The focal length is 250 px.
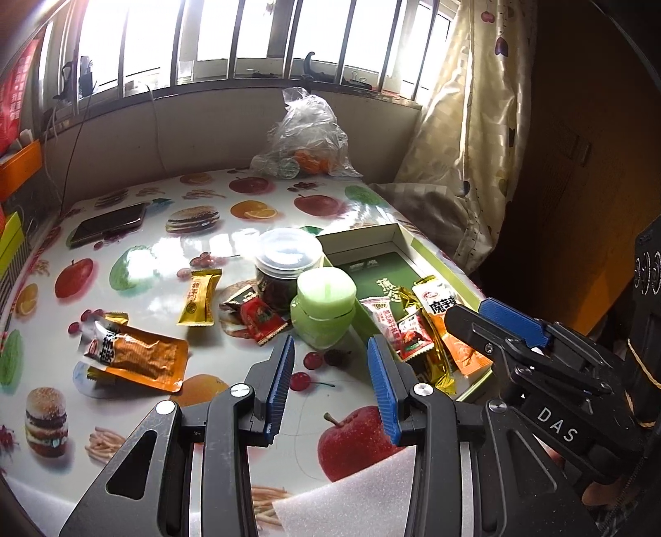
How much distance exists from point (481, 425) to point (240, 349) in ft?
0.697

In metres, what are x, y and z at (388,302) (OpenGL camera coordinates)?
(0.065, -0.027, -0.269)

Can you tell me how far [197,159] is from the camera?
0.513 metres

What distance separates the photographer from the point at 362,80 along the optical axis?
0.577m

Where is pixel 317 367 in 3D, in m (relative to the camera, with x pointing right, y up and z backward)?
(-0.010, -0.083, -0.226)

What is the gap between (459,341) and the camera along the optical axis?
23.4cm

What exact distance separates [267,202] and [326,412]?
363 mm

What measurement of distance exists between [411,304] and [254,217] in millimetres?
275

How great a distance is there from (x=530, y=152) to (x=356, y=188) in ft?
2.001

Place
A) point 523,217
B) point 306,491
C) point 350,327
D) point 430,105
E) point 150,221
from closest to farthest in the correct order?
point 306,491, point 350,327, point 150,221, point 430,105, point 523,217

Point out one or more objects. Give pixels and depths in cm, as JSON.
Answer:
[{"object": "green box", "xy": [397, 236], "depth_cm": 37.6}, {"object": "red packet", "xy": [411, 333], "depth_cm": 22.4}, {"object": "gold packet", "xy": [438, 364], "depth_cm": 21.9}, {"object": "table", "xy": [303, 427], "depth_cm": 18.3}, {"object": "orange packet", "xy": [438, 306], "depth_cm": 26.6}, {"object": "white-pink packet", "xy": [382, 314], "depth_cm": 25.5}]

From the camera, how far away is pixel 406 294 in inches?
11.08

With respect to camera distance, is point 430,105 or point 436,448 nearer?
point 436,448

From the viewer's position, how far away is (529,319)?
0.129m

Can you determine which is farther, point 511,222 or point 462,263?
point 511,222

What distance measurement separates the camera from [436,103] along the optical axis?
59.5 centimetres

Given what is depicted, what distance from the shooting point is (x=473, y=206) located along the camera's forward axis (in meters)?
0.596

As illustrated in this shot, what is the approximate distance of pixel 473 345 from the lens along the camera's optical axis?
0.395 ft
